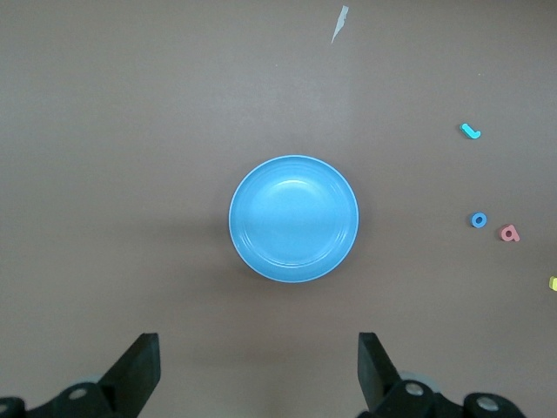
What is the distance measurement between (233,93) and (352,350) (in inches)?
18.29

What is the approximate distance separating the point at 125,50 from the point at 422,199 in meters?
0.51

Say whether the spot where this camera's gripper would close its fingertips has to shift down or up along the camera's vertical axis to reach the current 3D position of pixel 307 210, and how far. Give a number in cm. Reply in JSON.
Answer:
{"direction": "up", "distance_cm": 6.6}

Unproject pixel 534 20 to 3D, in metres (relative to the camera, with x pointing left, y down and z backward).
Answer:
(-0.380, -0.288, -0.503)

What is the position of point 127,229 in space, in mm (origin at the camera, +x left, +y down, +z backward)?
(242, 26, -529)

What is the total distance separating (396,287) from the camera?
0.56 metres

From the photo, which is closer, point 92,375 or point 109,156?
point 109,156

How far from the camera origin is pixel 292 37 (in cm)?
49.3

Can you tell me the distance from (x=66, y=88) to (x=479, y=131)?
0.63 m

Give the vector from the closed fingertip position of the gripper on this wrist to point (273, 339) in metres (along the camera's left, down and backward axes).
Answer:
(0.002, 0.152, -0.406)

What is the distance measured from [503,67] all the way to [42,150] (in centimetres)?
71.3

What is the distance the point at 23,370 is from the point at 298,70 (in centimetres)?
66.2

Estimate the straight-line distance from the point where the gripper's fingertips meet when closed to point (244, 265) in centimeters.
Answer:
38.6

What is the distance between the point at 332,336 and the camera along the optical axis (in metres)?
0.57

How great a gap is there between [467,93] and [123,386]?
58.2cm

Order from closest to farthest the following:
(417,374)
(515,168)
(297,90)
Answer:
(297,90) < (515,168) < (417,374)

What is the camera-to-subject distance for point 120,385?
114 mm

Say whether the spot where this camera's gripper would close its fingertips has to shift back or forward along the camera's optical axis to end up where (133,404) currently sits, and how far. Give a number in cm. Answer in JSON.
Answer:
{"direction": "back", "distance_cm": 4.0}

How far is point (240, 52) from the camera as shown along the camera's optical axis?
1.620 ft

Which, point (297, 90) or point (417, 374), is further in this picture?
point (417, 374)

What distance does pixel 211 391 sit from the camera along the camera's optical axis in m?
0.58

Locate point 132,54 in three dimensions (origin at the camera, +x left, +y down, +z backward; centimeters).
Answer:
(21.6, -23.1, -48.8)

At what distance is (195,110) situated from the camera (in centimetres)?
50.4

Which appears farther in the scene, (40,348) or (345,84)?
(40,348)

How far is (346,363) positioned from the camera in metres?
0.58

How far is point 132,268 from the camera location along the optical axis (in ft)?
1.77

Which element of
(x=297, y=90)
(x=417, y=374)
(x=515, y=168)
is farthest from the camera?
(x=417, y=374)
